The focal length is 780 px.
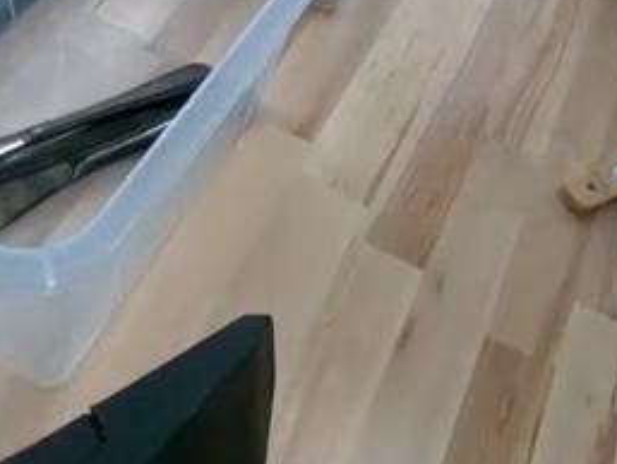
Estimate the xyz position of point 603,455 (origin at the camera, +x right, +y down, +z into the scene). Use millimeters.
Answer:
(158, 120, 402)

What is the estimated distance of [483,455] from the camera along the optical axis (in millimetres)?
389

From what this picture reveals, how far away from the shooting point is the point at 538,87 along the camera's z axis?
1.780ft

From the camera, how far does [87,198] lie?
420mm

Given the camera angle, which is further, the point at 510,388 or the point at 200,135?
the point at 510,388

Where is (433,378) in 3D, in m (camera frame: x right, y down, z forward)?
(0.066, 0.077, 0.405)

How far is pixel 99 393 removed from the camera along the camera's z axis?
36.7 centimetres

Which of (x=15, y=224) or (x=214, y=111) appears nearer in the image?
(x=214, y=111)

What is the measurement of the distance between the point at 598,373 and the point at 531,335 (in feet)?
0.145

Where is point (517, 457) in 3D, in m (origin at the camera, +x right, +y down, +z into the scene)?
(0.108, 0.116, 0.392)

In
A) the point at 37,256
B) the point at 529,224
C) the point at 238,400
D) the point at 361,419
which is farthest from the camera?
the point at 529,224

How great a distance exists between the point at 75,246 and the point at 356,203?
0.788ft

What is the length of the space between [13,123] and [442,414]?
275 mm

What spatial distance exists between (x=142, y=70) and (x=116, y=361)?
182 mm

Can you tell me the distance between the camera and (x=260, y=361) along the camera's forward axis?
3.89 inches

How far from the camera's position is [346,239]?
440 millimetres

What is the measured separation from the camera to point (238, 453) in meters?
0.091

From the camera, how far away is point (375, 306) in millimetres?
421

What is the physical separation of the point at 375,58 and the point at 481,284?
17.4 centimetres

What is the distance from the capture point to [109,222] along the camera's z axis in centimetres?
24.4

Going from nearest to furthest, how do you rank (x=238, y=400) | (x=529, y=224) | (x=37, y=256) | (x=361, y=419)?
(x=238, y=400) → (x=37, y=256) → (x=361, y=419) → (x=529, y=224)

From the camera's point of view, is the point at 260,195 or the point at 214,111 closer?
the point at 214,111

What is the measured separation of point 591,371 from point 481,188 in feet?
0.426
